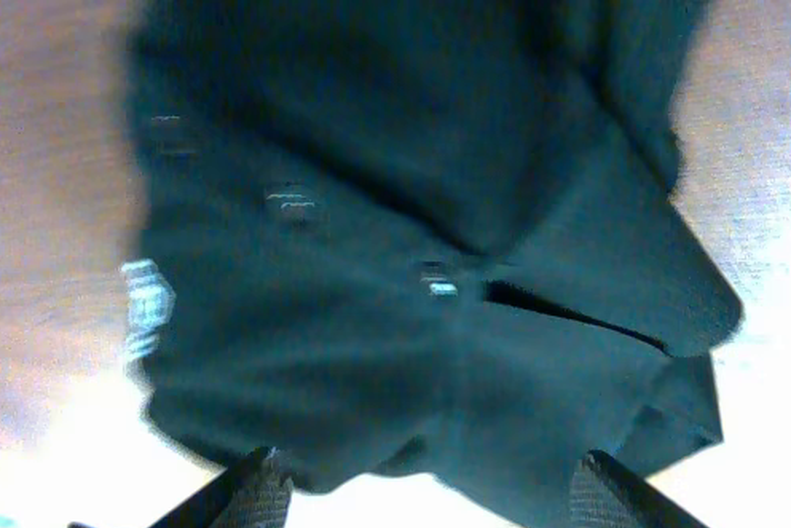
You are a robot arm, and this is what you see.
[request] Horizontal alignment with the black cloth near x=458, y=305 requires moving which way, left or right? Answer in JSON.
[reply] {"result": "right"}
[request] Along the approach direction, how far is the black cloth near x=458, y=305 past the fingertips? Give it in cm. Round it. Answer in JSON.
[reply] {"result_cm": 11}
